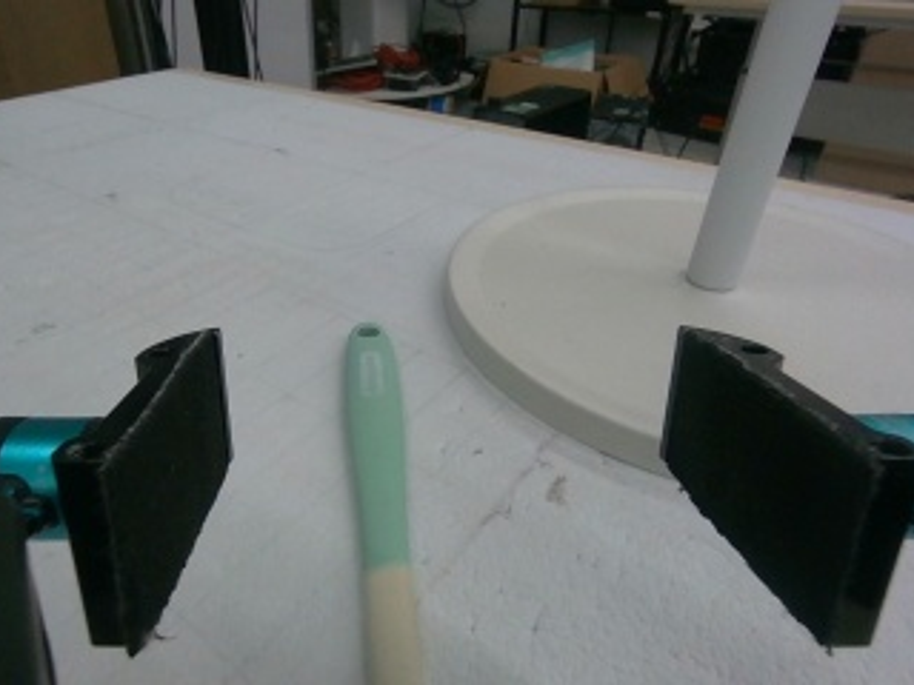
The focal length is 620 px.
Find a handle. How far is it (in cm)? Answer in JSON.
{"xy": [378, 429], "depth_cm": 18.7}
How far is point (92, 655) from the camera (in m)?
0.133
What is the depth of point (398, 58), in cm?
277.9
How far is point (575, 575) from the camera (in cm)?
14.9
